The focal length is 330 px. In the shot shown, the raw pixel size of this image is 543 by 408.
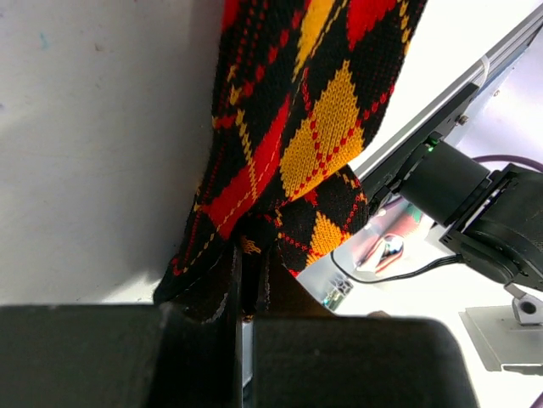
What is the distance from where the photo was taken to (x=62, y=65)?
6.0 cm

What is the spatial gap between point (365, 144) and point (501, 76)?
0.436 m

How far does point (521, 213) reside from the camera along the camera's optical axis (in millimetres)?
248

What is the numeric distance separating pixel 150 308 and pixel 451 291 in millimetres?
985

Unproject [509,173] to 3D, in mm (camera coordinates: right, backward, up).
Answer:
(202, -277, 27)

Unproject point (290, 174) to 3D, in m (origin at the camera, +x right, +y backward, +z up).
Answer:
(0.007, -0.120, 0.011)

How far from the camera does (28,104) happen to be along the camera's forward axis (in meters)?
0.060

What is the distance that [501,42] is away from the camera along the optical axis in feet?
1.100

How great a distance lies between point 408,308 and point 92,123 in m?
0.947

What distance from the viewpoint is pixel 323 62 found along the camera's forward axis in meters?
0.096

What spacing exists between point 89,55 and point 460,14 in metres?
0.205

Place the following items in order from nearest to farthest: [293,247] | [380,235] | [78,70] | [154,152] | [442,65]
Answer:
[78,70]
[154,152]
[293,247]
[442,65]
[380,235]

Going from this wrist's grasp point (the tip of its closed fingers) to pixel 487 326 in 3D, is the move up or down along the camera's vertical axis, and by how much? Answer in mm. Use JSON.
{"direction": "down", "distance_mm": 233}

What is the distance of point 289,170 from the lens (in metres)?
0.118

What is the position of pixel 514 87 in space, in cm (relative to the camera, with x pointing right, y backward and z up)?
(35.6, -47.9, 17.3)

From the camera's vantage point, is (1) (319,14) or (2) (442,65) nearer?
(1) (319,14)

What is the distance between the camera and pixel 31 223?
3.02 inches

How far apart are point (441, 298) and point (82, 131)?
968 millimetres

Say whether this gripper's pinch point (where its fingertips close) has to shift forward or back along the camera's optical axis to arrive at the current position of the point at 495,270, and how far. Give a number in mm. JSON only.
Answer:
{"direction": "forward", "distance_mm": 108}

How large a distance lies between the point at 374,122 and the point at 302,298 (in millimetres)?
63

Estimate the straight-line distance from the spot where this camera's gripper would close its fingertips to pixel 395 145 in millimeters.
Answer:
181

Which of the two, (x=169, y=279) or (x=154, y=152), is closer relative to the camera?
(x=154, y=152)

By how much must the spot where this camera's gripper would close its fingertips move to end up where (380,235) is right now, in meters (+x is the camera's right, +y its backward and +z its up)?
(0.234, -0.535, -0.044)

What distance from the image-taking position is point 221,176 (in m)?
0.085

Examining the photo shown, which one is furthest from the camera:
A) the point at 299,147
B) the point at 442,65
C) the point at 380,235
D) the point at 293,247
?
the point at 380,235

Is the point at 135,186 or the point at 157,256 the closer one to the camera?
the point at 135,186

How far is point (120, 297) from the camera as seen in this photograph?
126 millimetres
